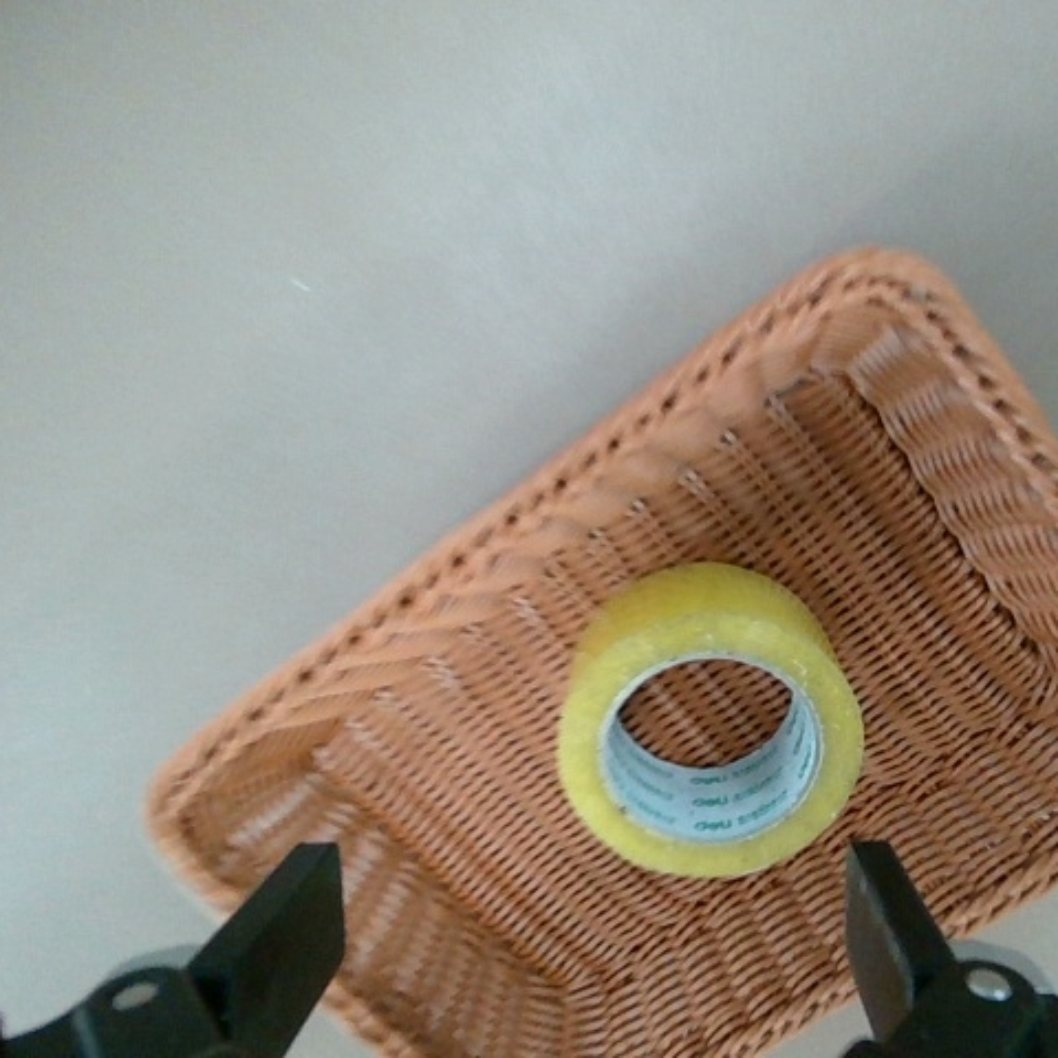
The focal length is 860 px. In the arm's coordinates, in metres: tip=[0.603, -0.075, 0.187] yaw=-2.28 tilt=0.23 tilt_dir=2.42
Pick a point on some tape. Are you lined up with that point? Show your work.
Tape: pixel (688, 613)
Spot straight below the gripper: (624, 547)
Error right in the image ≈ 0.024 m
Error up in the image ≈ -0.007 m
Image right, in the arm's axes = (cos(yaw), sin(yaw)) = (cos(-2.28), sin(-2.28)) = (-0.651, -0.759)
Image up, in the arm's axes = (-sin(yaw), cos(yaw)) = (0.759, -0.651)
Move = error right × image right + error up × image up = 0.024 × (-0.651, -0.759) + (-0.007) × (0.759, -0.651) = (-0.021, -0.014) m
Target = tip + move = (0.603, -0.075) + (-0.021, -0.014) = (0.582, -0.089) m
Distance to move = √((-0.021)² + (-0.014)²) = 0.025 m
Lined up (within 0.02 m)? 0.025 ≥ 0.02, so no
